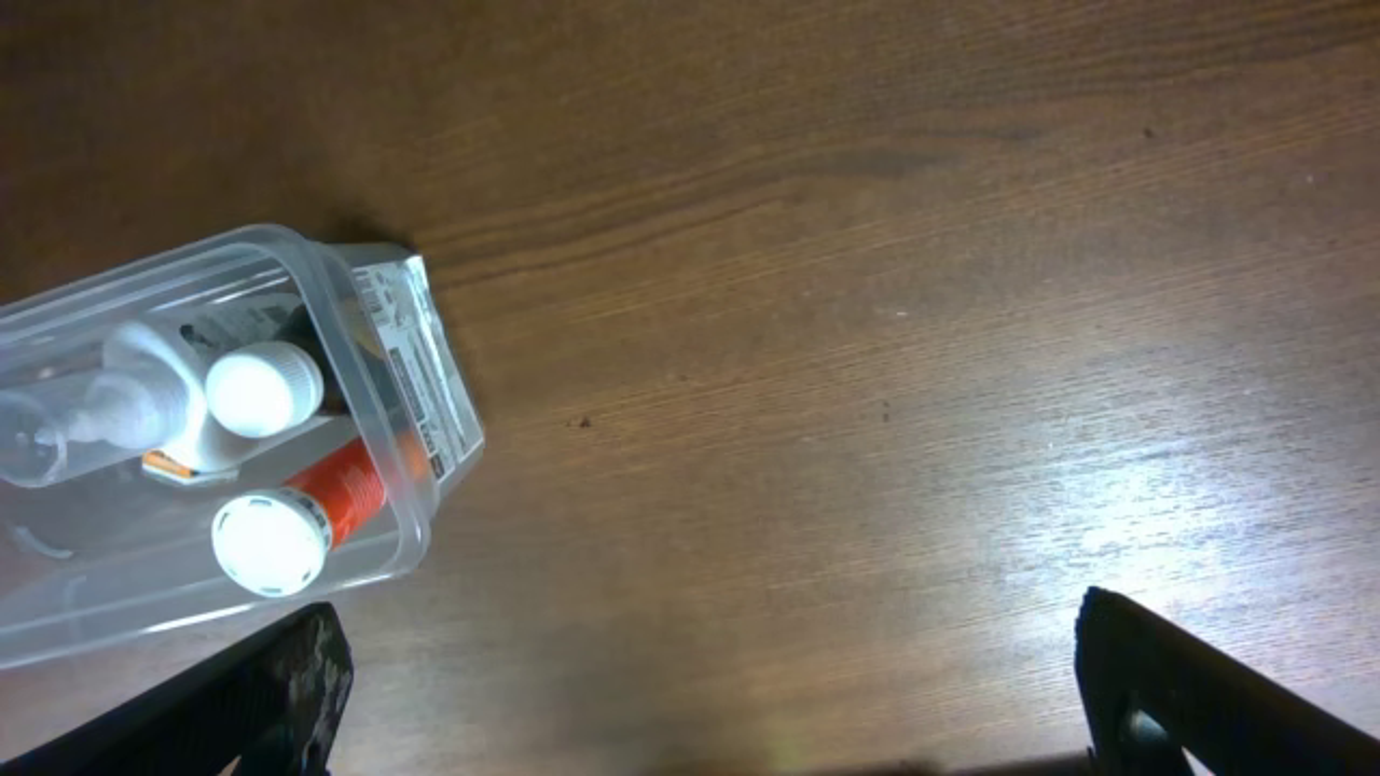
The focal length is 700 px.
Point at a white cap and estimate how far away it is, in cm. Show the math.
Pixel: (266, 384)
Edges: (250, 345), (278, 431)
Span in pixels = √((278 - 250)² + (431 - 345)²) = 90 px
Actual span ≈ 2.9 cm
Distance from the camera = focal length × actual span / span in pixels = 700 × 2.9 / 90 = 22.6 cm
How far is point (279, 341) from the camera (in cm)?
23.6
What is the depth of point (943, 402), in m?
0.319
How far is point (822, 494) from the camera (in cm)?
33.6
